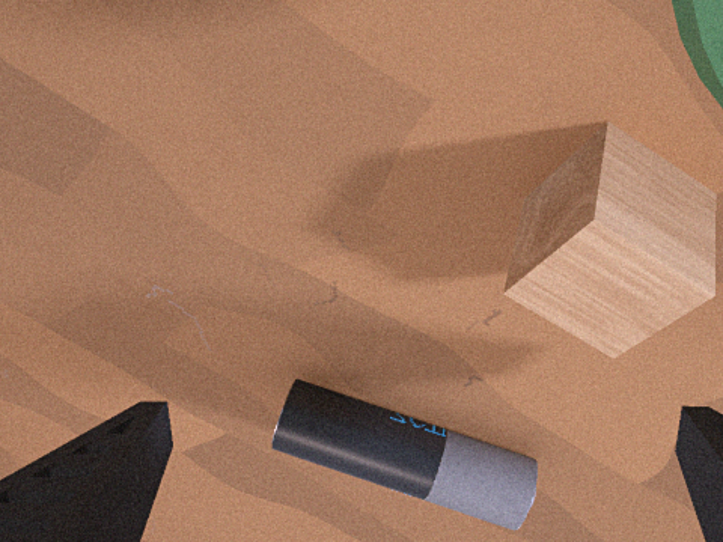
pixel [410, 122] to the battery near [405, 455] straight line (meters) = 0.071
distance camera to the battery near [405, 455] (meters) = 0.159
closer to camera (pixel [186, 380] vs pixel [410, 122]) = pixel [410, 122]
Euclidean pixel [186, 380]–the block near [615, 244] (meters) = 0.112
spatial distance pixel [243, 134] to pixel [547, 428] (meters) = 0.080
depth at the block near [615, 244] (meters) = 0.095
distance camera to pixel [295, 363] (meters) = 0.166
